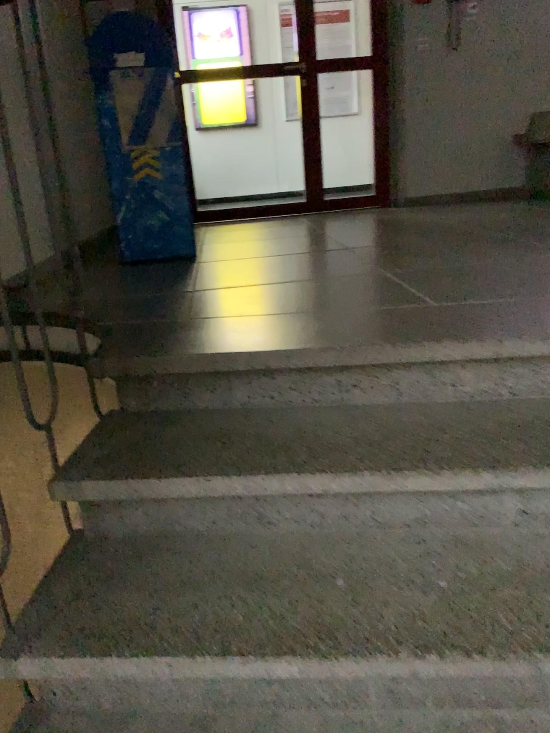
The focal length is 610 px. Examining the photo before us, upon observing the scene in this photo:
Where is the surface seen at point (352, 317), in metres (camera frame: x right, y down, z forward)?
(0.22, -0.11, 1.69)

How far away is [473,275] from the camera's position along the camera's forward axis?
6.93 feet

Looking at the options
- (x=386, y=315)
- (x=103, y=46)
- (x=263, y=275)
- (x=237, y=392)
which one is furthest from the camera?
(x=103, y=46)

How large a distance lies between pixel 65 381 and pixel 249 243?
1.22 metres

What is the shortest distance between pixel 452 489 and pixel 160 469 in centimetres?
61

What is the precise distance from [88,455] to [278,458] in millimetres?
433

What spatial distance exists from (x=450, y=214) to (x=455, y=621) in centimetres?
315

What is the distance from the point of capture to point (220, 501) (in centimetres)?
133

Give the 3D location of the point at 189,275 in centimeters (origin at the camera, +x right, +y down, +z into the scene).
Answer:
(-35, -35, 255)

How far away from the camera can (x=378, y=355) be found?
4.74 feet

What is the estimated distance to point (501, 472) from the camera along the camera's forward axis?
1.20 meters

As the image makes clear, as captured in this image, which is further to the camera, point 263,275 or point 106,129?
point 106,129

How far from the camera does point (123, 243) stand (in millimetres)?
2898

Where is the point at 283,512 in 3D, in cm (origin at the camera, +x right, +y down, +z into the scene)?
(2, 33, 130)

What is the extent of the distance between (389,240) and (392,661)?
233cm

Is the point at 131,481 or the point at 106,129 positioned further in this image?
the point at 106,129

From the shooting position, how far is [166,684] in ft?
3.56

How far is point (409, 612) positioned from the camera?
41.8 inches

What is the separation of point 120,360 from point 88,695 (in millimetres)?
757

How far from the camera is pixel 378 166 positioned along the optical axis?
15.4ft

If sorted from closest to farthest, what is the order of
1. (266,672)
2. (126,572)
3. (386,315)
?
(266,672) → (126,572) → (386,315)

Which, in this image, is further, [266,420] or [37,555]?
[266,420]

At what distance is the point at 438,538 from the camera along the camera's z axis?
1241 mm
